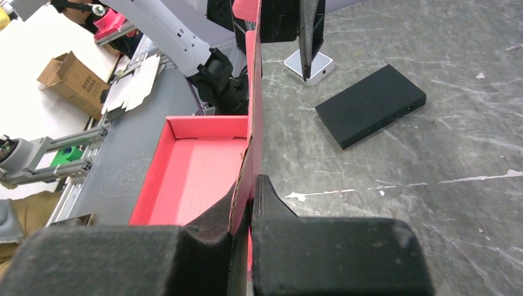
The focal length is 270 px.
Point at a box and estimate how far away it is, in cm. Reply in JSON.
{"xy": [66, 77], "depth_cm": 230.0}
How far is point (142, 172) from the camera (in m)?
0.662
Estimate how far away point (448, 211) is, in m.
0.355
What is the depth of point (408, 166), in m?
0.408
